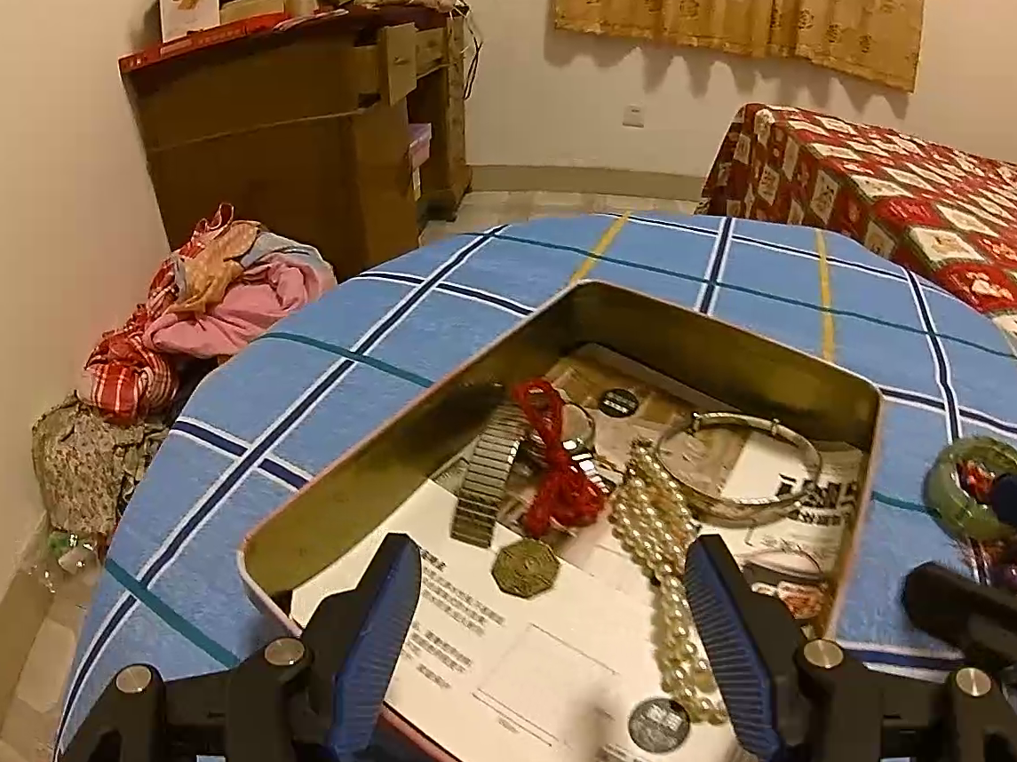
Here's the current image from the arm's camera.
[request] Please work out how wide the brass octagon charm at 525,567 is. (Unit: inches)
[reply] 0.9in
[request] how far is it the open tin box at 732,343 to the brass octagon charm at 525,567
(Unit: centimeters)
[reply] 12.8cm
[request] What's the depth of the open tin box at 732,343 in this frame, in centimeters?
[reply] 22.7cm
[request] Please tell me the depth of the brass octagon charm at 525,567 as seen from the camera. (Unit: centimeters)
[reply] 18.3cm
